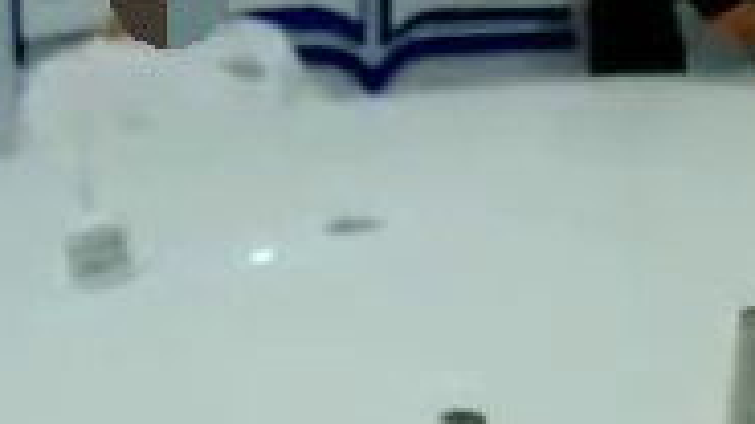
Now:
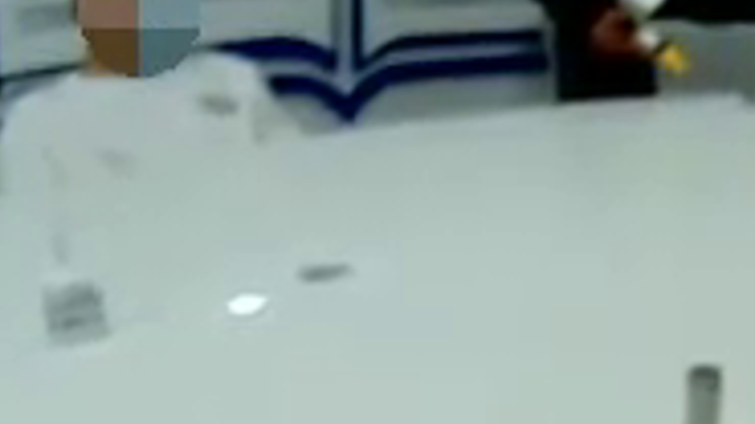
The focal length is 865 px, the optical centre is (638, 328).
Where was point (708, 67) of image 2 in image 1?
[735, 48]
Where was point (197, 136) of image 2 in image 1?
[224, 99]
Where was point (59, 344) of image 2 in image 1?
[81, 289]
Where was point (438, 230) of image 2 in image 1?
[469, 189]
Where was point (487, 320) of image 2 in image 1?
[521, 274]
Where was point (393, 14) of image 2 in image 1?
out of view
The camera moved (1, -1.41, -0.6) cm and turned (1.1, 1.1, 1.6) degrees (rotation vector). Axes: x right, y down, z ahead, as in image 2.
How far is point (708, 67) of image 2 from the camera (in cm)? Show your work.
Match in image 1: (735, 48)
Lens distortion: too large to triangulate
Depth by eye ≈ 155.7 cm
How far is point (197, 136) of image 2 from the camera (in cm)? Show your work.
Match in image 1: (224, 99)
Lens distortion: too large to triangulate
Depth by eye ≈ 119.8 cm
